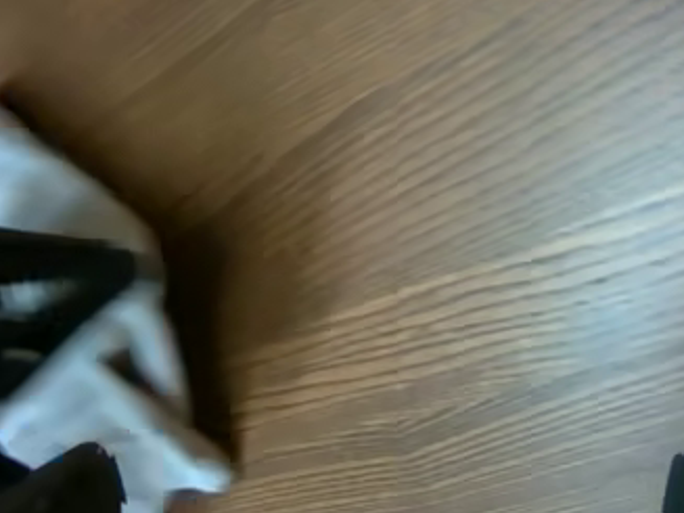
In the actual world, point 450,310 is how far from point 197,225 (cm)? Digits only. 20.3
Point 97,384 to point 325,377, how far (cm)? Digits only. 13.8
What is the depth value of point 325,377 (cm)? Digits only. 43.5
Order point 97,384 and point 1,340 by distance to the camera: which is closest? point 1,340
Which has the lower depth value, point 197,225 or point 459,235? point 459,235
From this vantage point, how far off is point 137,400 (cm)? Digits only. 43.3
